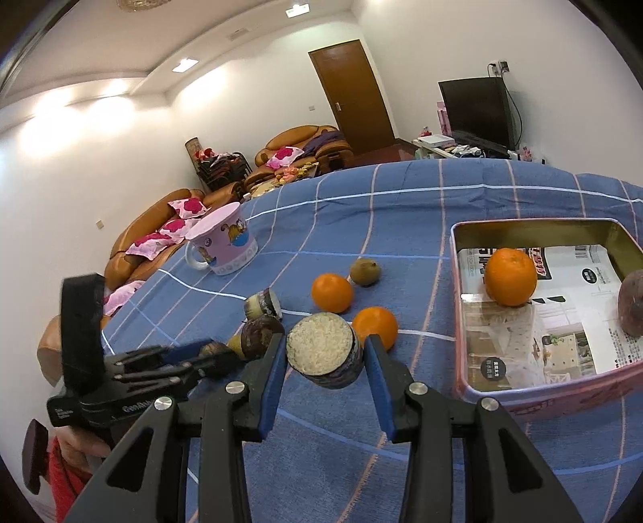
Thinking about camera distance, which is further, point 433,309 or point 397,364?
point 433,309

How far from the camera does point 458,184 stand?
236mm

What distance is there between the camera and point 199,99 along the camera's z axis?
10.220ft

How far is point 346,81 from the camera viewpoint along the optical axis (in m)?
3.101

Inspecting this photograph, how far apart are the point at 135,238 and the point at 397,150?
3828 mm

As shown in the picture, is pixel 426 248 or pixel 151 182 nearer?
pixel 426 248

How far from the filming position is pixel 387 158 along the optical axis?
323.9 cm

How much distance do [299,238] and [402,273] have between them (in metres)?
0.169

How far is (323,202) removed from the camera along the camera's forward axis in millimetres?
345

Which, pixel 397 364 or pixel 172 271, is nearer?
pixel 397 364

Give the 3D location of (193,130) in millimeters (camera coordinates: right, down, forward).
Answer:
(-2377, -2674, 3449)

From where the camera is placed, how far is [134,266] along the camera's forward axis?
6.008 ft

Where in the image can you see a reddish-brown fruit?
[631,308]

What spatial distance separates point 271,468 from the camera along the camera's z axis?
125 millimetres

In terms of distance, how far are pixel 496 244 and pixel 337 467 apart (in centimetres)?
21.8

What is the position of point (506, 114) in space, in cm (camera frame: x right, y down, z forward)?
(100.2, -89.2, 84.9)

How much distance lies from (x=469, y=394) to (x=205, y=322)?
0.924ft

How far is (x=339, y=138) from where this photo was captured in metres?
3.101
